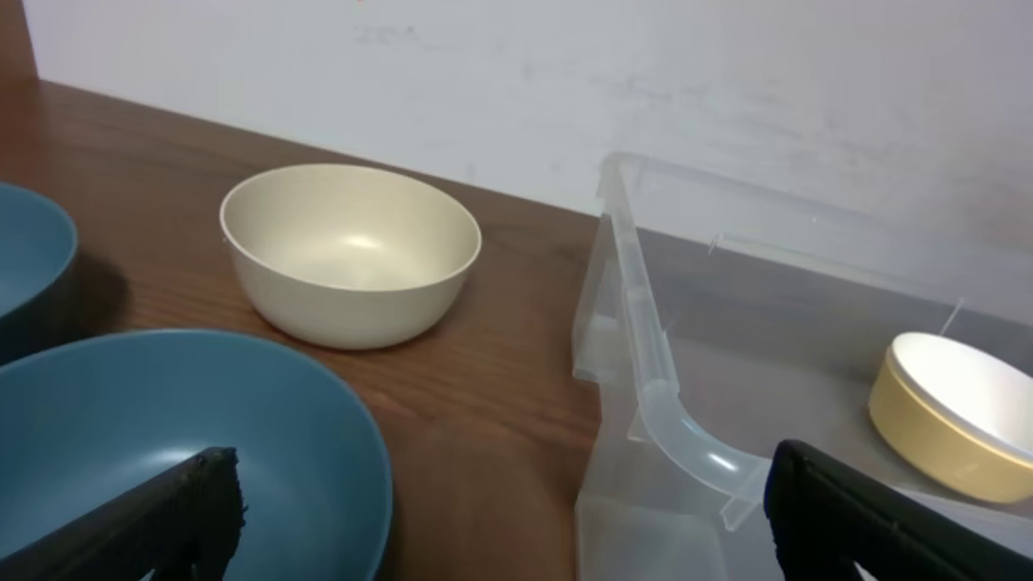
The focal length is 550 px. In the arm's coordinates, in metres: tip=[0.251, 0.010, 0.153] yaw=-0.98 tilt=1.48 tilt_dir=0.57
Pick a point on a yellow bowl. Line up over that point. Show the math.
Yellow bowl: at (952, 413)
Spot straight below the gripper: below the picture
Offset right in the picture ≈ 0.310 m
Offset up in the picture ≈ 0.177 m
Picture right, in the arm's axes = (cos(yaw), sin(yaw)) = (cos(-0.98), sin(-0.98)) = (0.557, -0.830)
Picture up, in the arm's axes = (-sin(yaw), cos(yaw)) = (0.830, 0.557)
Move = offset right · picture right + offset up · picture up = 0.310 · (0.557, -0.830) + 0.177 · (0.830, 0.557) = (0.320, -0.159) m
New position = tip + move = (0.251, 0.010) + (0.320, -0.159) = (0.571, -0.149) m
Distance to move = √(0.320² + (-0.159)²) = 0.357 m
Lined up before the move (within 0.02 m)? 0.357 ≥ 0.02, so no
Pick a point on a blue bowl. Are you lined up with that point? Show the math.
Blue bowl: at (79, 420)
Spot straight below the gripper: below the picture
Offset right in the picture ≈ -0.153 m
Offset up in the picture ≈ 0.107 m
Picture right, in the arm's axes = (cos(yaw), sin(yaw)) = (cos(-0.98), sin(-0.98)) = (0.557, -0.830)
Picture up, in the arm's axes = (-sin(yaw), cos(yaw)) = (0.830, 0.557)
Move = offset right · picture right + offset up · picture up = -0.153 · (0.557, -0.830) + 0.107 · (0.830, 0.557) = (0.004, 0.187) m
New position = tip + move = (0.251, 0.010) + (0.004, 0.187) = (0.255, 0.197) m
Distance to move = √(0.004² + 0.187²) = 0.187 m
Lined up (within 0.02 m)? 0.187 ≥ 0.02, so no
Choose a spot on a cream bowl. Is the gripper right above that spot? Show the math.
Cream bowl: at (355, 243)
Spot straight below the gripper: below the picture
Offset right in the picture ≈ -0.076 m
Offset up in the picture ≈ 0.323 m
Picture right, in the arm's axes = (cos(yaw), sin(yaw)) = (cos(-0.98), sin(-0.98)) = (0.557, -0.830)
Picture up, in the arm's axes = (-sin(yaw), cos(yaw)) = (0.830, 0.557)
Move = offset right · picture right + offset up · picture up = -0.076 · (0.557, -0.830) + 0.323 · (0.830, 0.557) = (0.226, 0.243) m
New position = tip + move = (0.251, 0.010) + (0.226, 0.243) = (0.477, 0.253) m
Distance to move = √(0.226² + 0.243²) = 0.332 m
Lined up (within 0.02 m)? 0.332 ≥ 0.02, so no
